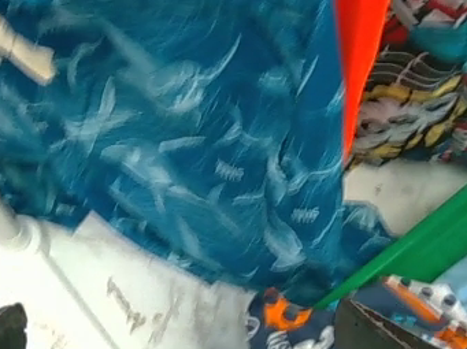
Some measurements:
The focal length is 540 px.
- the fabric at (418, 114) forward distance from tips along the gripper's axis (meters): 0.287
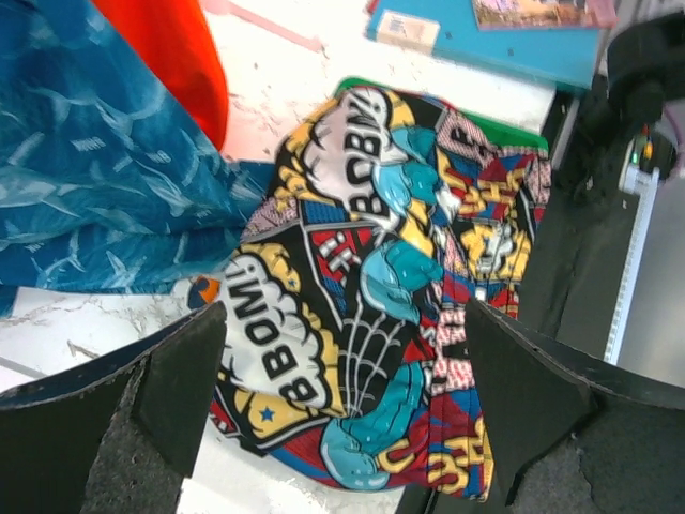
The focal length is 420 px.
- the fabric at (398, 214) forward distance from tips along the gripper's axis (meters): 0.170
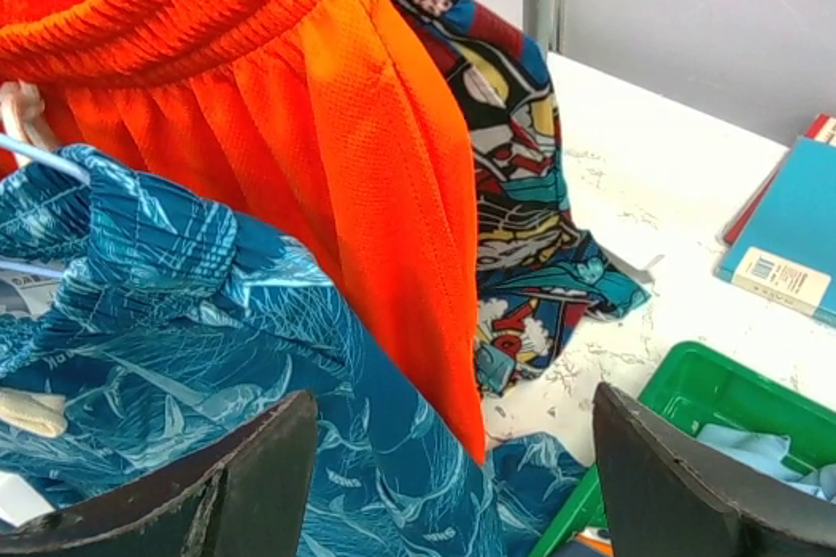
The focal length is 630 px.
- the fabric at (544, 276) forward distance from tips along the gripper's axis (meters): 0.327
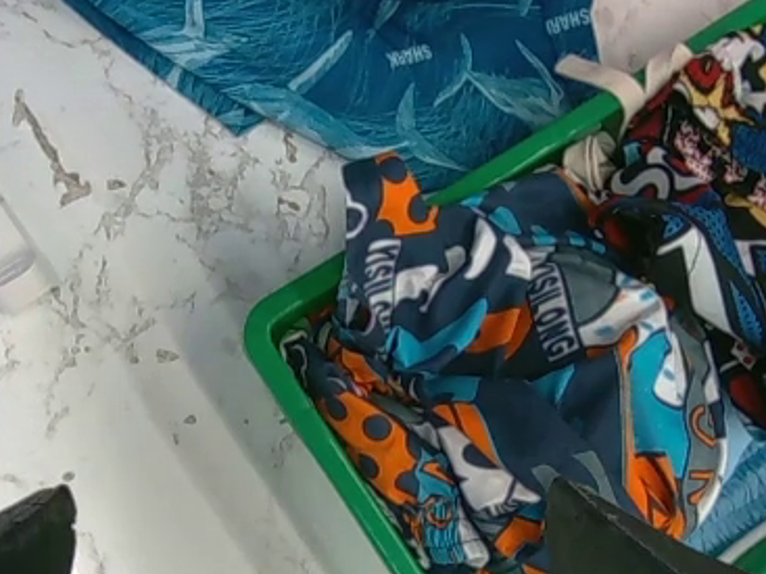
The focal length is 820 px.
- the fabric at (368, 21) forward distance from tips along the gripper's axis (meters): 0.348
